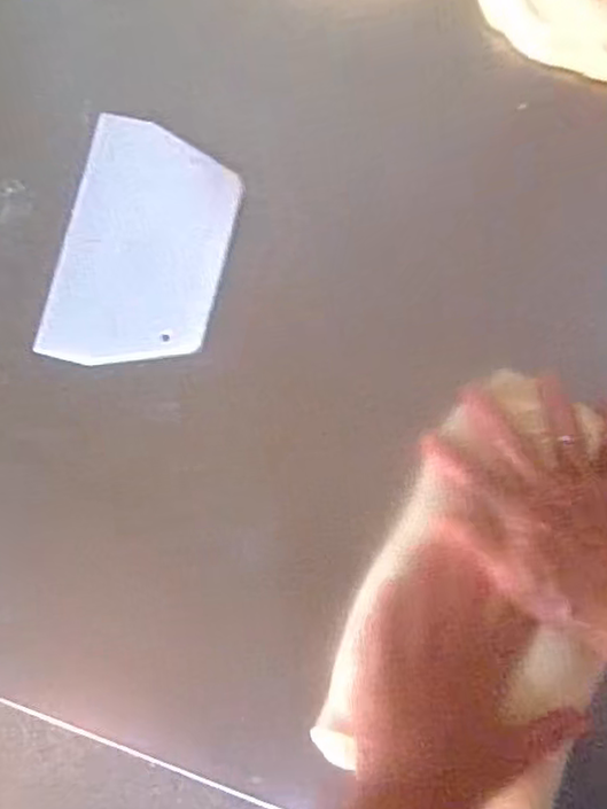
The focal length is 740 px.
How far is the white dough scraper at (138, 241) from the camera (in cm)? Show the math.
Endpoints: (156, 123), (86, 367)
Physical size ≈ 19.0 cm
Size in pixels = √((156 - 86)² + (367 - 123)²) = 254 px
Depth = focal length × physical size / size in pixels = 740 × 19.0 / 254 = 55.4 cm
